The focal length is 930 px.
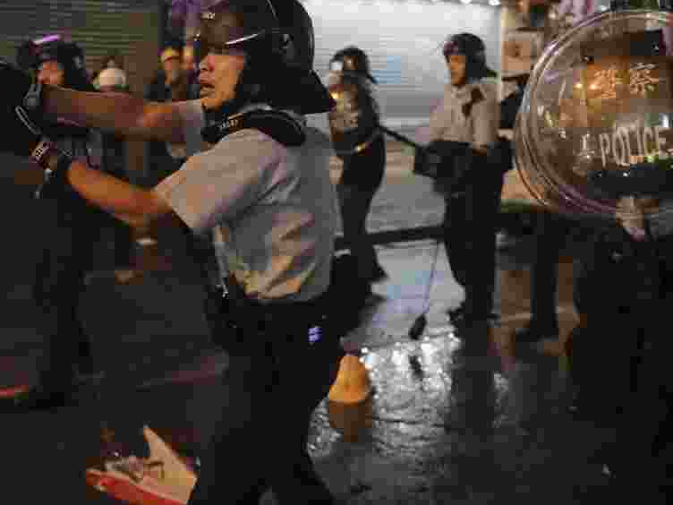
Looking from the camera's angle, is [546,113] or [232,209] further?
[546,113]

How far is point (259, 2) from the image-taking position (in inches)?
105

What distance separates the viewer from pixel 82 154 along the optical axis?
14.1 feet

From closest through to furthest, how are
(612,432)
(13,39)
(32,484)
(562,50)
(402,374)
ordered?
(562,50), (32,484), (612,432), (402,374), (13,39)

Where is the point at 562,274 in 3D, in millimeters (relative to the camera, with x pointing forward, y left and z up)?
(9114, -2192, -211)

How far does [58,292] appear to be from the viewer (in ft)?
16.6

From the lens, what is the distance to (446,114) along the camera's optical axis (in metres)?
6.80

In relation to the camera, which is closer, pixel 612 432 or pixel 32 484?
pixel 32 484

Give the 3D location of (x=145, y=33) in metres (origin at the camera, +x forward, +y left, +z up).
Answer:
(12.60, 2.62, 3.00)

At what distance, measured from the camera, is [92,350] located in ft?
20.1

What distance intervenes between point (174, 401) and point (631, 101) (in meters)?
3.09

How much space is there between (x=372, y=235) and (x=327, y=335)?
7941 millimetres

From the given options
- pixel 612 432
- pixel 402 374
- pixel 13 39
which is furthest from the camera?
pixel 13 39

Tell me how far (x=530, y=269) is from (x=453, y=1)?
6.95 m

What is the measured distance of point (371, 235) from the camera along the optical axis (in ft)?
35.2

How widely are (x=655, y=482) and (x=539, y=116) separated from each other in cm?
153

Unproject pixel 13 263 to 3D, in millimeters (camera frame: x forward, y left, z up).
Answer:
(8875, 3121, -109)

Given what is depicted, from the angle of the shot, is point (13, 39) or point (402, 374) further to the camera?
point (13, 39)

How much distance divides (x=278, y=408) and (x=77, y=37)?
10.5 metres

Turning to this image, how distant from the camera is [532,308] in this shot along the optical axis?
6662mm

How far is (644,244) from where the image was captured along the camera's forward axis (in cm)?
348

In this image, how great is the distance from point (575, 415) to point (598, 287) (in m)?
1.39

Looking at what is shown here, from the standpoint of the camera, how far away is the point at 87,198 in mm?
2508
